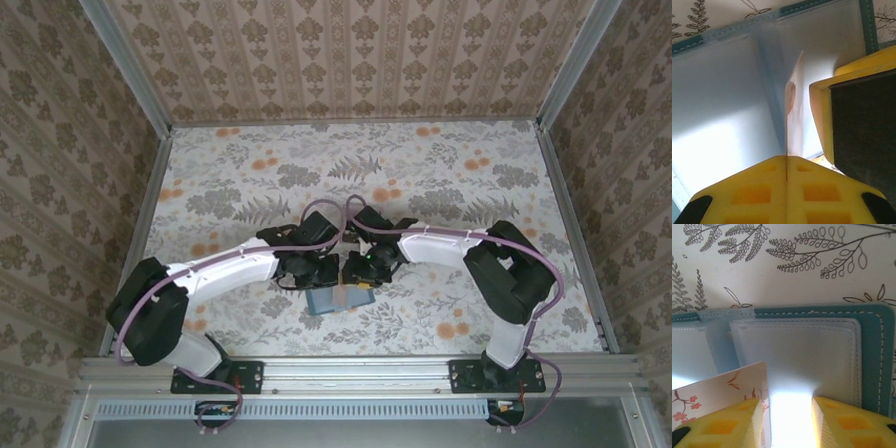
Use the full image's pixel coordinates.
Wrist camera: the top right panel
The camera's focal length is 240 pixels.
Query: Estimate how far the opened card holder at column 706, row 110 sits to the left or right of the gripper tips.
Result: Around 1.7 inches left.
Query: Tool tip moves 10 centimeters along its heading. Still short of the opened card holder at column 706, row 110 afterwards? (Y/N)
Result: N
